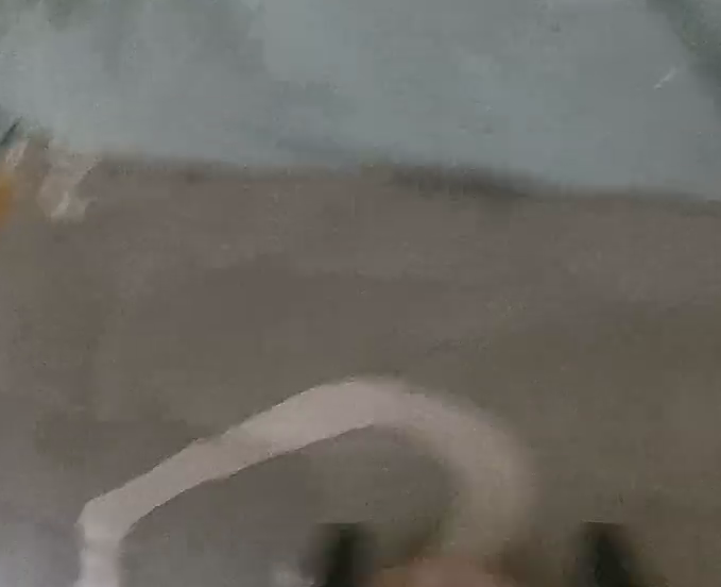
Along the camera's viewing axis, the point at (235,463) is 6.8in out.
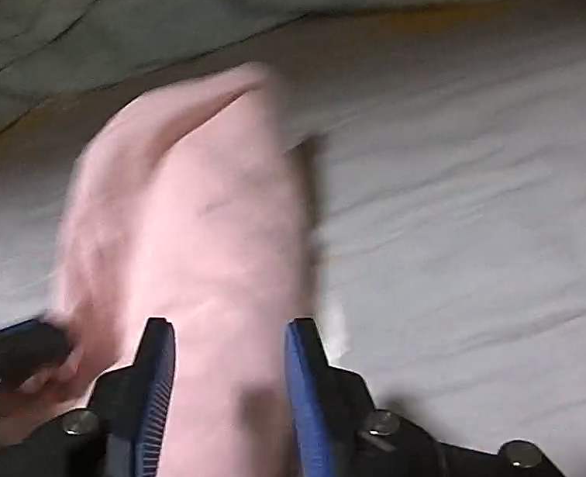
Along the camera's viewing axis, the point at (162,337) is 4.3in out.
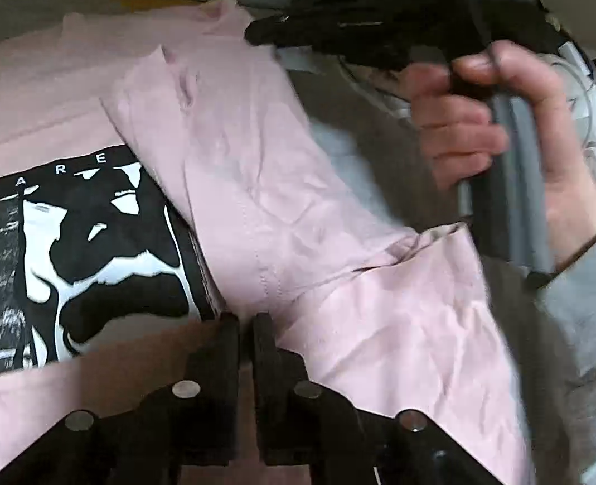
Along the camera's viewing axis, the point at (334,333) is 5.2in out.
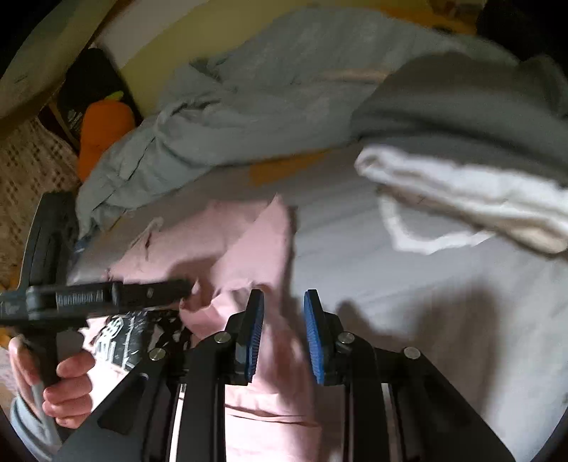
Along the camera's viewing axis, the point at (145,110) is 30.0in out.
